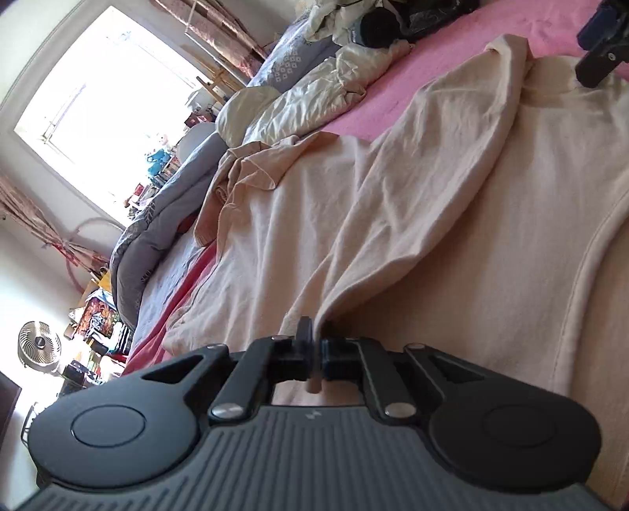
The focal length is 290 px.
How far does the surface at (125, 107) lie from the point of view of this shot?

2270 millimeters

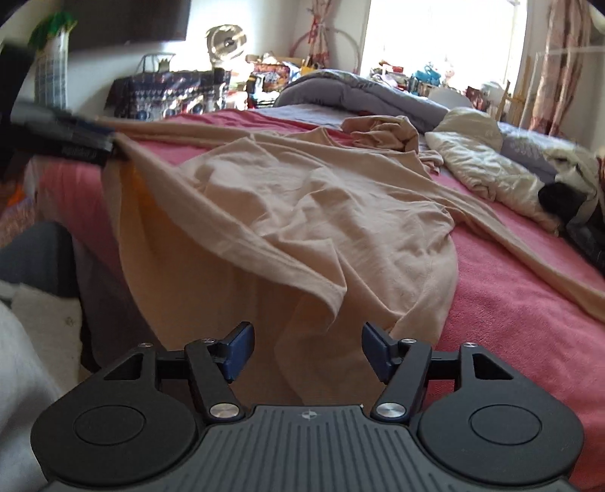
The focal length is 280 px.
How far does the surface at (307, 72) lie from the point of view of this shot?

2100 millimeters

